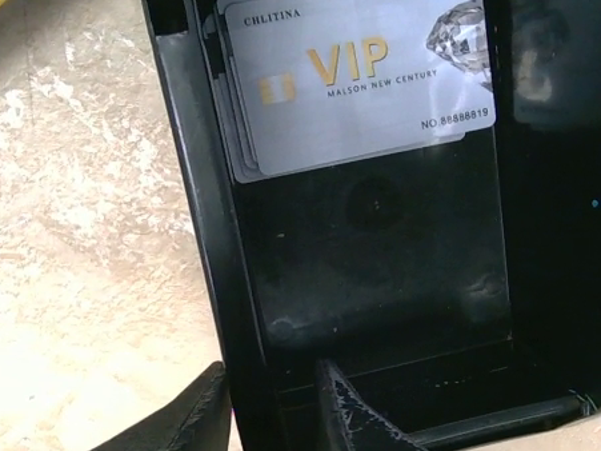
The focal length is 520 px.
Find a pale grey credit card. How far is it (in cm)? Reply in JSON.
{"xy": [357, 63], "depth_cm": 17.6}
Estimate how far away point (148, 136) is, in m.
0.18
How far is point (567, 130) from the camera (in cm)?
15.4
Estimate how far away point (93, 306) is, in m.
0.19
